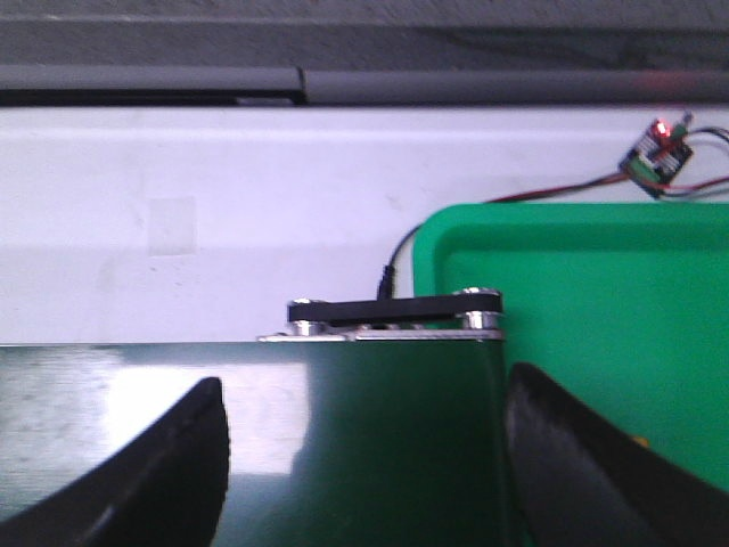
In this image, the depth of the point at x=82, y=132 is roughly 0.39 meters.
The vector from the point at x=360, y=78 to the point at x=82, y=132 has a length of 0.20 meters.
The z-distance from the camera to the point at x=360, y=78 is 0.38 meters.
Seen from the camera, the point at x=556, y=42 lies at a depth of 0.32 meters.
